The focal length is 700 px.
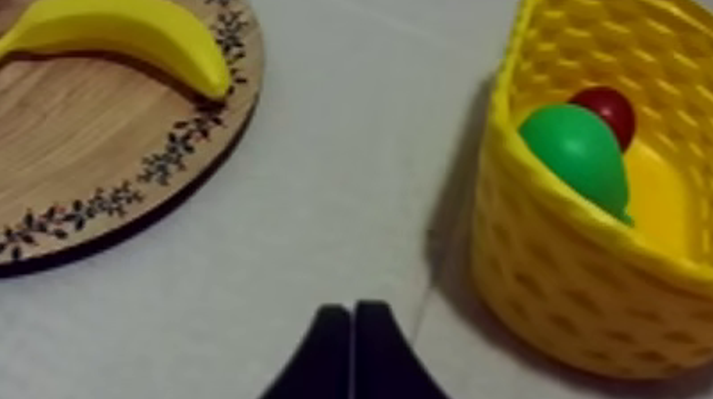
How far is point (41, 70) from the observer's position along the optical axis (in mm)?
358

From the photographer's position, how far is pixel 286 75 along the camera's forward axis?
39.8 cm

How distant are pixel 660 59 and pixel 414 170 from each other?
0.564 feet

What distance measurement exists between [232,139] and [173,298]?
99 millimetres

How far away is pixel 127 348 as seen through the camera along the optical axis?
27.2cm

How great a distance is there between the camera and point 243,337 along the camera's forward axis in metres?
0.288

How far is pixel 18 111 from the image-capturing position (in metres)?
0.336

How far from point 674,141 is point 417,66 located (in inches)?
6.80

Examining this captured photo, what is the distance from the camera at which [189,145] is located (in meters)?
0.334

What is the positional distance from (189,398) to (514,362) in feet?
0.478

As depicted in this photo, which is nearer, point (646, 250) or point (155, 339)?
point (646, 250)

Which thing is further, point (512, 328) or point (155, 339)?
point (512, 328)

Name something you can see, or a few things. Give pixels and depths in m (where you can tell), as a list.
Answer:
- small red fruit (610,113)
- green fruit (576,152): 0.331 m

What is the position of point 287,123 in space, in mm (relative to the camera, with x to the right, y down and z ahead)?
(-37, -41, 374)

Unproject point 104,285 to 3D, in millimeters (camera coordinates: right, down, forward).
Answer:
(-110, 38, 287)

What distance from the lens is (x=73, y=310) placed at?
0.907ft

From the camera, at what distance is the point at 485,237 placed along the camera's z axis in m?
0.298
